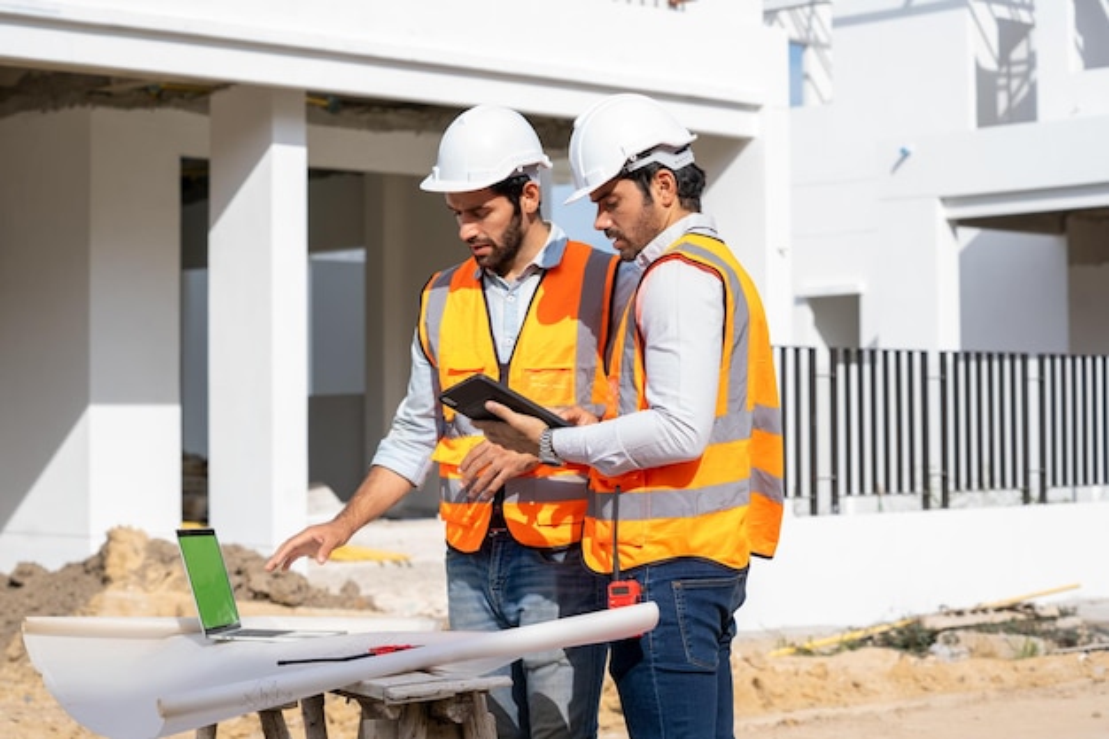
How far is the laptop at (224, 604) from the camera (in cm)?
427.7
